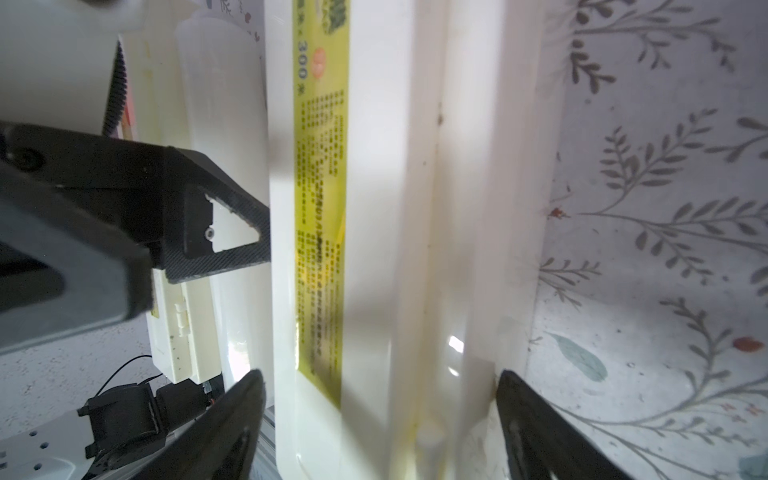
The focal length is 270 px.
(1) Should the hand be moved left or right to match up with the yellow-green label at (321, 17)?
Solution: left
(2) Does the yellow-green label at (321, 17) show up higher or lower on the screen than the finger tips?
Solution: higher
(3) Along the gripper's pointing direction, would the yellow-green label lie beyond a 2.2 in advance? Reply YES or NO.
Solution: NO
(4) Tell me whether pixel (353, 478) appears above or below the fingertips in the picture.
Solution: below
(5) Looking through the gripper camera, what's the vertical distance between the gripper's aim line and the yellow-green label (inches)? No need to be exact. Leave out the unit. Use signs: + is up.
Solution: 4
